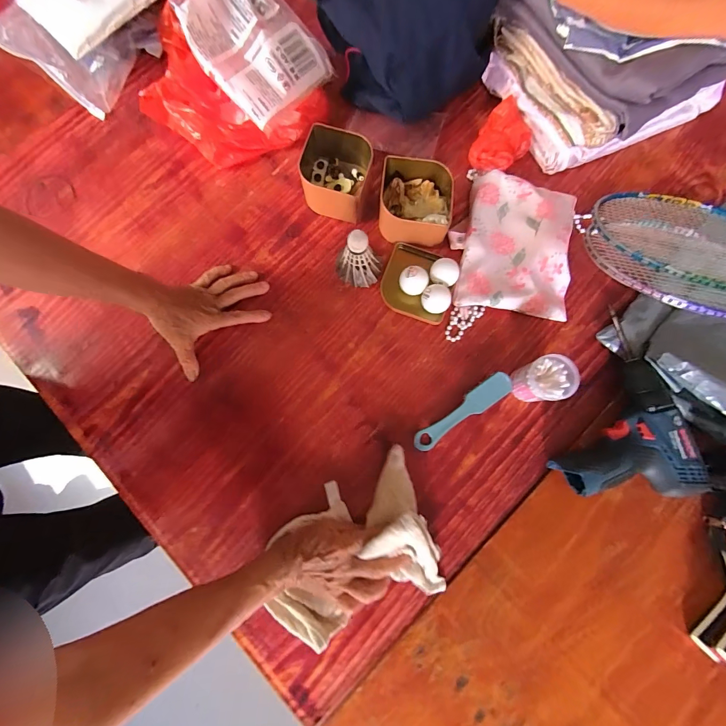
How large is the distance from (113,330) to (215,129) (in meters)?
0.33

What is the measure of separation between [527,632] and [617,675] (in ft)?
0.35

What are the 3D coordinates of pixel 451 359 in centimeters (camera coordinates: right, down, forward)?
(12.4, -0.5, 47.6)

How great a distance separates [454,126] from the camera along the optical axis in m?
0.55

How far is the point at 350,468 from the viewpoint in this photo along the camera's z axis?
451 millimetres

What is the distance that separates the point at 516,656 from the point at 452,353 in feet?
1.22

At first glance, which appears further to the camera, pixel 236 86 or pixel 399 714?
pixel 236 86

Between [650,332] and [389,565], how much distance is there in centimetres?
45.5

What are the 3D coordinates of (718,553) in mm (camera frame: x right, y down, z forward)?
(435, 234, 416)

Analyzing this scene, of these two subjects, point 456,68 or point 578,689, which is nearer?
point 578,689

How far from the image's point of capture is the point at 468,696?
0.40 meters

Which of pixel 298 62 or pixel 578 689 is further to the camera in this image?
pixel 298 62

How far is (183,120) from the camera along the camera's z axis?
19.09 inches

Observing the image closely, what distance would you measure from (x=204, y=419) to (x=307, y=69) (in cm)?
52.3

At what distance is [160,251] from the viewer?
508 millimetres

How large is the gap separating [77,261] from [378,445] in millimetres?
387

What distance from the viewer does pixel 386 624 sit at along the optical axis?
1.365 feet

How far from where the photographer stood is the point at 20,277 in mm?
307

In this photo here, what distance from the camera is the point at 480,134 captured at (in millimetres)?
525

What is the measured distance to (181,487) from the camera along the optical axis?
45.3 cm

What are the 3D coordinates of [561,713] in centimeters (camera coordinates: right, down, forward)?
(22.7, 40.0, 38.8)
